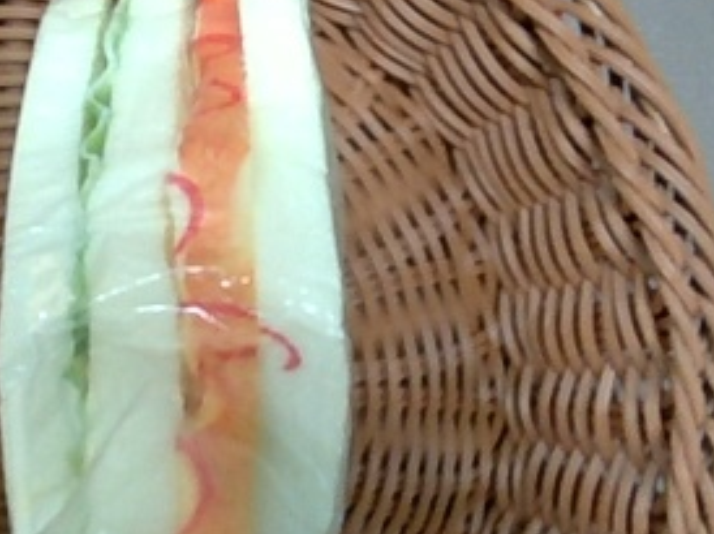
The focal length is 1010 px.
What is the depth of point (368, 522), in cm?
24.3
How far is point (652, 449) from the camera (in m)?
0.203
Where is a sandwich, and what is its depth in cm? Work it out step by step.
Pixel: (175, 420)
Opposite edges: (0, 408), (348, 377)
Apparent size = sqrt((348 - 0)**2 + (408 - 377)**2) = 349 px
True size ~ 4.7 cm
Depth = focal length * true size / apparent size = 1010 * 4.7 / 349 = 13.6 cm
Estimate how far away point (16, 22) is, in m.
0.231
